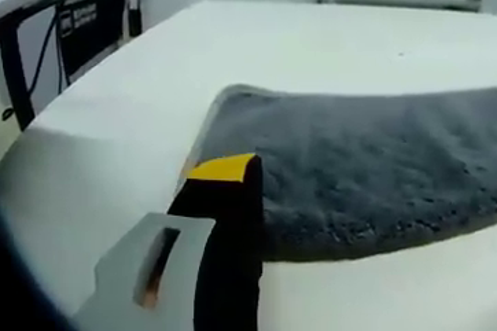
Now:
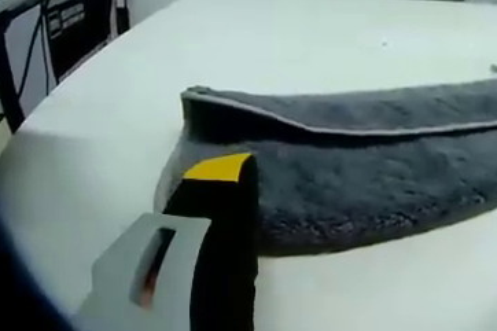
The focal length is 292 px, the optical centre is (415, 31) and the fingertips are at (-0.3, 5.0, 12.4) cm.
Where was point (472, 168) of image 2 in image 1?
[491, 177]
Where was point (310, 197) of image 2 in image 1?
[331, 203]
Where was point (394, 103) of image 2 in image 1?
[411, 109]
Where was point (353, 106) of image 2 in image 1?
[371, 113]
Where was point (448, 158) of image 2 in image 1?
[467, 167]
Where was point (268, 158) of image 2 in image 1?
[286, 163]
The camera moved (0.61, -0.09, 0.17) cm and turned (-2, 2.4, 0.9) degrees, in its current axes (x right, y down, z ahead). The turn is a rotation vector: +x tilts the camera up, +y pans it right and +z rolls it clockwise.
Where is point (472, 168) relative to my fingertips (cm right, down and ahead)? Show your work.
Match in image 1: (491, 177)
Lens distortion: too large to triangulate
Estimated depth ≈ 17.8 cm
Right of the camera ≈ 3.9 cm
Down from the camera ≈ 9.1 cm
Offset = (right, down, depth) − fingertips = (3.9, 9.1, 17.8) − (-0.3, 5.0, 12.4) = (4.2, 4.1, 5.4) cm
Would the fingertips close on that exact spot? no
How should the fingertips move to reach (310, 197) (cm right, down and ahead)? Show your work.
Match in image 1: (331, 203)
Lens distortion: too large to triangulate
Estimated depth ≈ 13.0 cm
Right of the camera ≈ -5.6 cm
Down from the camera ≈ 8.8 cm
Offset = (right, down, depth) − fingertips = (-5.6, 8.8, 13.0) − (-0.3, 5.0, 12.4) = (-5.3, 3.8, 0.6) cm
Would the fingertips close on that exact spot? no
